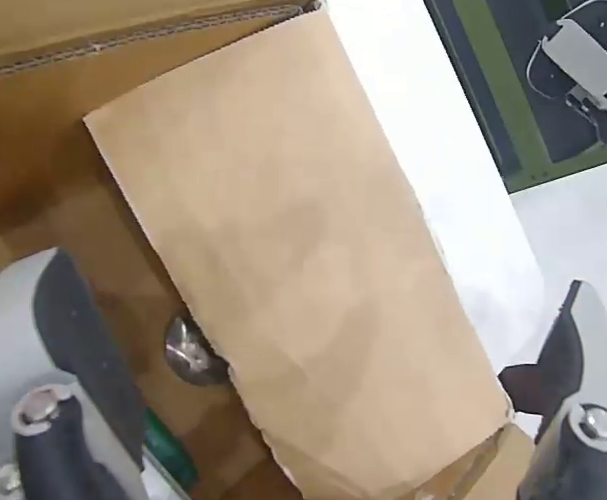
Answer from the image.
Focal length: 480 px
In the comparison between pixel (x=45, y=180) and pixel (x=547, y=105), the closer to the camera is pixel (x=45, y=180).
In the comparison between pixel (x=161, y=413) and pixel (x=229, y=216), the closer to the camera is pixel (x=229, y=216).
In the comparison between pixel (x=595, y=241) and pixel (x=23, y=459), the closer to the camera is pixel (x=23, y=459).
